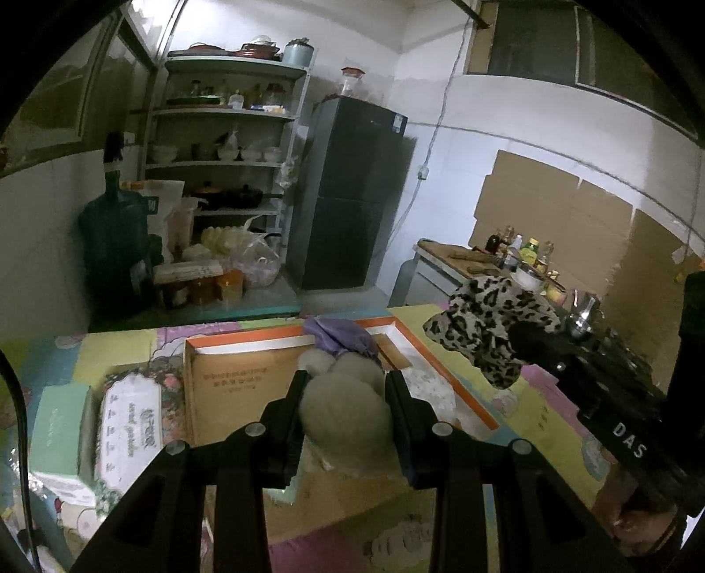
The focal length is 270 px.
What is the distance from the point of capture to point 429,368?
347mm

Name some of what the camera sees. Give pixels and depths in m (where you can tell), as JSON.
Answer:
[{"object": "white label", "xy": [132, 423], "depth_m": 0.140}, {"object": "dark refrigerator", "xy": [353, 194], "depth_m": 1.818}, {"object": "shallow open cardboard box", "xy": [229, 388], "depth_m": 0.263}, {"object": "metal shelf rack", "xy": [228, 164], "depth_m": 1.429}, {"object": "beige plush toy", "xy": [344, 410], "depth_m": 0.092}, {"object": "pale green carton", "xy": [57, 437]}]

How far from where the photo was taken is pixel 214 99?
1.142 meters

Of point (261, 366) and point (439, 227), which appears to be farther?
point (439, 227)

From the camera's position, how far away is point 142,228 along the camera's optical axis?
649 millimetres

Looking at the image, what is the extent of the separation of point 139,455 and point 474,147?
1.963 meters

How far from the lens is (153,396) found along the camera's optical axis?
17.0 centimetres

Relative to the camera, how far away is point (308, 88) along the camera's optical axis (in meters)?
1.595

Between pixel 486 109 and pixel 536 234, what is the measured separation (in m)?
0.902

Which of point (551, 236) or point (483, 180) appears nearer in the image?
point (551, 236)

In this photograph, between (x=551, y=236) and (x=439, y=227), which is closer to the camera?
(x=551, y=236)

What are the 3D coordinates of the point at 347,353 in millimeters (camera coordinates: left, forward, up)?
(1, 129, -22)

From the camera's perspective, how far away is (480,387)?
355 mm

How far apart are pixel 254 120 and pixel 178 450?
6.936ft

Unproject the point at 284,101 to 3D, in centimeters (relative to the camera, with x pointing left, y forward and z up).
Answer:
(48.9, 153.4, 153.6)

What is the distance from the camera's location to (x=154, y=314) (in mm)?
741

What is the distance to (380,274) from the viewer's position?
2.421 meters

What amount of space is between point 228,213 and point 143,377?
1.744 m
